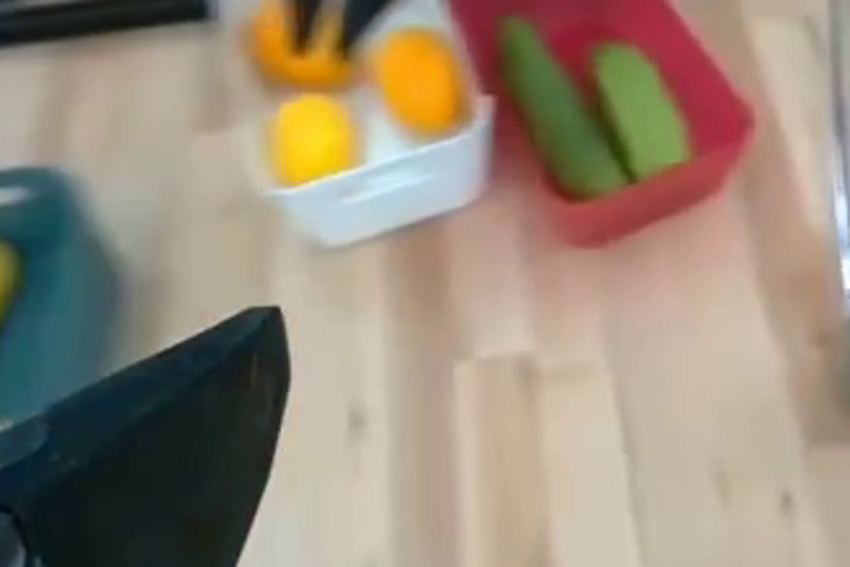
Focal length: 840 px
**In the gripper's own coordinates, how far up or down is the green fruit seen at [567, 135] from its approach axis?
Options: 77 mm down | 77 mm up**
77 mm down

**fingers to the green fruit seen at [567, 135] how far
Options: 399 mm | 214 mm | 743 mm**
399 mm

